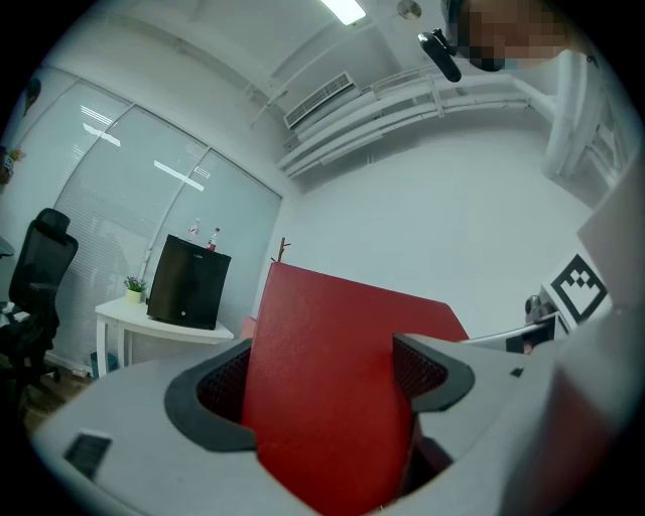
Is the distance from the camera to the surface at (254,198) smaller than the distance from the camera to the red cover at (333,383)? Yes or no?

No

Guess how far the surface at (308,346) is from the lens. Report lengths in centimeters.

~9.8 centimeters

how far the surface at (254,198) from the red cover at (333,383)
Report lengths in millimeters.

~1906 millimeters

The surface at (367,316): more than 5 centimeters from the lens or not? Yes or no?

Yes

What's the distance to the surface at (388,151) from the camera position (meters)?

~1.414 meters

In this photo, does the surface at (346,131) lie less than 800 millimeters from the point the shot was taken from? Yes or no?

No

